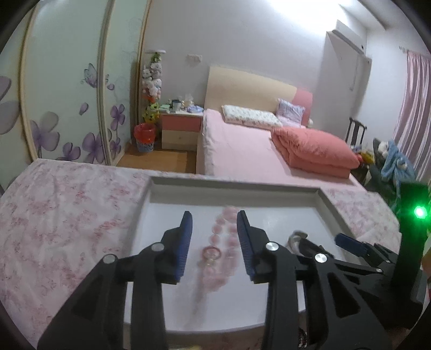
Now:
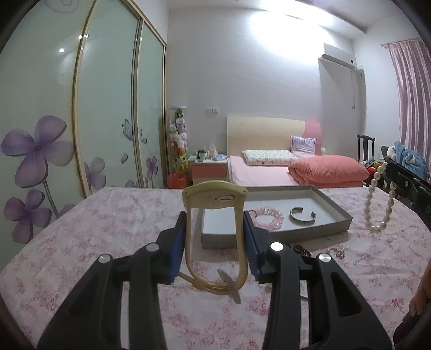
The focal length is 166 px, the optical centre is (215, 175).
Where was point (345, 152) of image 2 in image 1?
[333, 130]
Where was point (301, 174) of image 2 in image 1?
[286, 145]
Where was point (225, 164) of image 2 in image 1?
[200, 118]
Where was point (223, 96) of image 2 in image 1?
[210, 44]
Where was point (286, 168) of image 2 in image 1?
[268, 133]
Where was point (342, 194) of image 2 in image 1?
[349, 202]
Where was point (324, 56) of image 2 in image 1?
[334, 31]
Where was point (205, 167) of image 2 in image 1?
[178, 118]
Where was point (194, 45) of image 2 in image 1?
out of view
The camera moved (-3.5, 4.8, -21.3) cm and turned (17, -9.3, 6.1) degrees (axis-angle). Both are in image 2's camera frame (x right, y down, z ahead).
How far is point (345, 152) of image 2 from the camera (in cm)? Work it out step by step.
Same point in image 1: (333, 130)
Lens distortion: too large to triangulate
Depth by eye ≈ 225.0 cm
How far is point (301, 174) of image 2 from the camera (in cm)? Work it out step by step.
Same point in image 1: (286, 145)
Lens distortion: too large to triangulate
Depth by eye ≈ 134.2 cm
